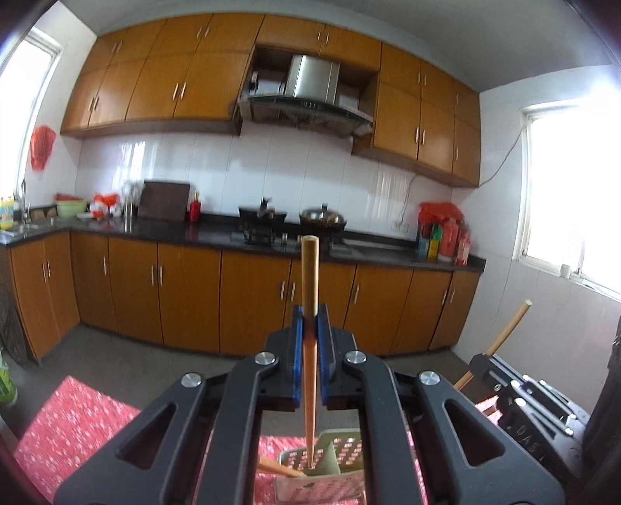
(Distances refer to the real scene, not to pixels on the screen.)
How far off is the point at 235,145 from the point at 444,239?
1.814m

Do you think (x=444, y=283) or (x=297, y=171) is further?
(x=297, y=171)

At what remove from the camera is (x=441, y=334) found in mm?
1655

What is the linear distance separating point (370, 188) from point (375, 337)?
1.164 meters

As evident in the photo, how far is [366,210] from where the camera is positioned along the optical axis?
6.272ft

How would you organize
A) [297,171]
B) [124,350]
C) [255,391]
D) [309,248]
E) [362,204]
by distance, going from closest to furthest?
[255,391], [309,248], [124,350], [297,171], [362,204]

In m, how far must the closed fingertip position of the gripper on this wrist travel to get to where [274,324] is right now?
1.306

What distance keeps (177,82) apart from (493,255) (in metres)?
2.649

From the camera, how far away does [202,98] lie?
1.160 metres

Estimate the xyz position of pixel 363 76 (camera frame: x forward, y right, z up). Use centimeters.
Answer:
(143.8, 41.7, 137.0)

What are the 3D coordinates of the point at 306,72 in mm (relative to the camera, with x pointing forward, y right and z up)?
(1291, -26, 1240)

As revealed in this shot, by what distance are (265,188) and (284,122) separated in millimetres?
523

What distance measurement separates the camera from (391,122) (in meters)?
1.421

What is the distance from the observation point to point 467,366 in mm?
1530

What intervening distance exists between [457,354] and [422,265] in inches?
40.33

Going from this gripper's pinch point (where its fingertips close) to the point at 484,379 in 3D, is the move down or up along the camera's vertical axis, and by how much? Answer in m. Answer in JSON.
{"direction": "down", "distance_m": 0.060}

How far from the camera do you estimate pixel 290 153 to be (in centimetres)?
170.6

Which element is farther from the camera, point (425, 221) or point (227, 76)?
point (425, 221)

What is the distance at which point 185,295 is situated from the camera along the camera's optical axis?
121.6cm

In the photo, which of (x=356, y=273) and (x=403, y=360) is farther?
(x=403, y=360)

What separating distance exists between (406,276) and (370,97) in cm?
132.5

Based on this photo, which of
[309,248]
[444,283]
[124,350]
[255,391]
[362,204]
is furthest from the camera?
[362,204]

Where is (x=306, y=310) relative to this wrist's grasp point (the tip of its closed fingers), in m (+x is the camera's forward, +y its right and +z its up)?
(-0.022, -0.001, 0.009)

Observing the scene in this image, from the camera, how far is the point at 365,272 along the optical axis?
1392mm

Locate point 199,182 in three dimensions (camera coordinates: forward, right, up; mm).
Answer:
(1618, -838, 541)

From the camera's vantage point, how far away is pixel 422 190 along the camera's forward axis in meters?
1.975

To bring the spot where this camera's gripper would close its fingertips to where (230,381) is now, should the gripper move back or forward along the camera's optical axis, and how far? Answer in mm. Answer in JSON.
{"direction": "back", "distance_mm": 66}
